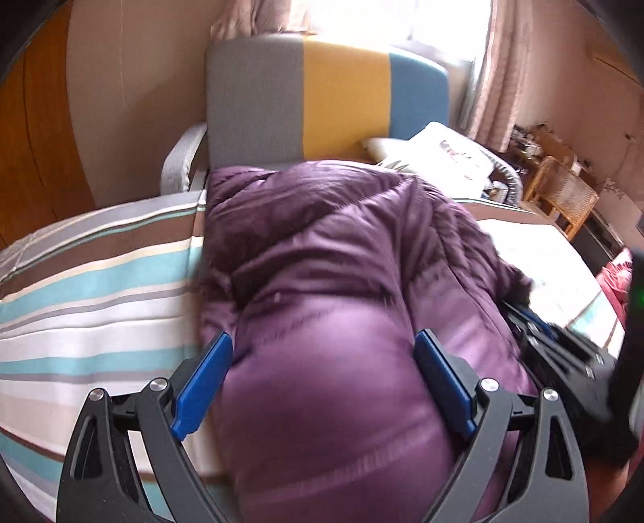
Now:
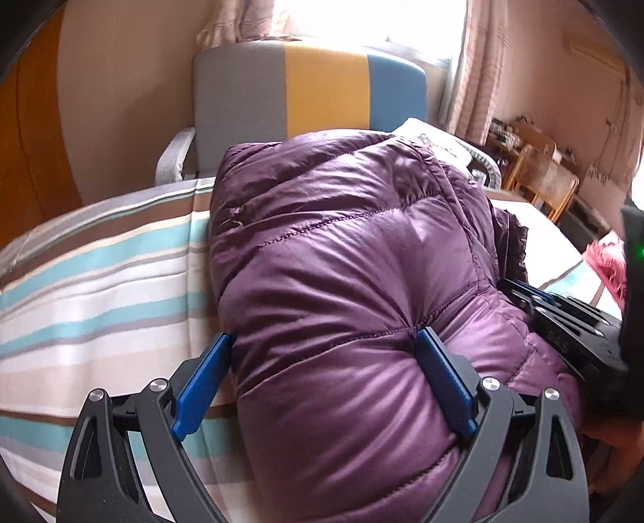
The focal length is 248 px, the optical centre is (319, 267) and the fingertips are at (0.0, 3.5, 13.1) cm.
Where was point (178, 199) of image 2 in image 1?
[179, 216]
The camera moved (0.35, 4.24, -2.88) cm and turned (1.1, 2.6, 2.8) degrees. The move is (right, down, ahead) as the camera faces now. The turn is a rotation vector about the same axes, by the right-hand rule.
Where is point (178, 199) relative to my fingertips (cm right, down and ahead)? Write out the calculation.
Match in image 1: (179, 216)
Lens distortion: too large to triangulate
Depth by eye ≈ 27.7 cm
Right of the camera ≈ -18.4 cm
Down from the camera ≈ -9.0 cm
From the fingertips = (right, down, depth) - fingertips = (-18.4, -9.0, 27.7) - (0.0, 3.5, 13.1) = (-18.4, -12.5, 14.6) cm
Between the fingers? no
